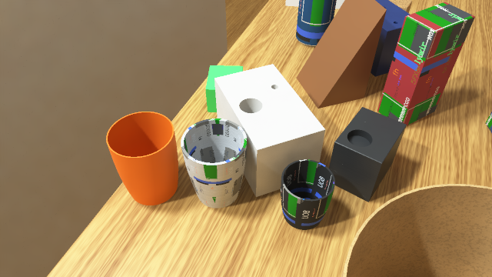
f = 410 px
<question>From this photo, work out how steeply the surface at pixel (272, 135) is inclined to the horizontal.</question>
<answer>0°</answer>
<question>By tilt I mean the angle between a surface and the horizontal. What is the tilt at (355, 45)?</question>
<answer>62°</answer>
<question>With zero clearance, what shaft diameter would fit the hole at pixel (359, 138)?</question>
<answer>1 inch</answer>
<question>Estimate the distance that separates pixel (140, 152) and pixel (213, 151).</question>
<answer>3 inches</answer>
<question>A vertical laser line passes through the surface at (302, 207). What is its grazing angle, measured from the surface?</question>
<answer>1°</answer>
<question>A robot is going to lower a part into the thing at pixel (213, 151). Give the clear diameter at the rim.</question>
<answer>2 inches</answer>
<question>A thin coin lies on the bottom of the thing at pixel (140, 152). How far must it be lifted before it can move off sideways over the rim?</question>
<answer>3 inches</answer>
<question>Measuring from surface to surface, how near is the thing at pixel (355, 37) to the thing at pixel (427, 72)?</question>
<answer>1 inch</answer>
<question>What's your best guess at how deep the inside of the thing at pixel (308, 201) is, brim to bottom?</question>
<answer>2 inches</answer>
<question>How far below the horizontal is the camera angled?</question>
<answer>45°</answer>
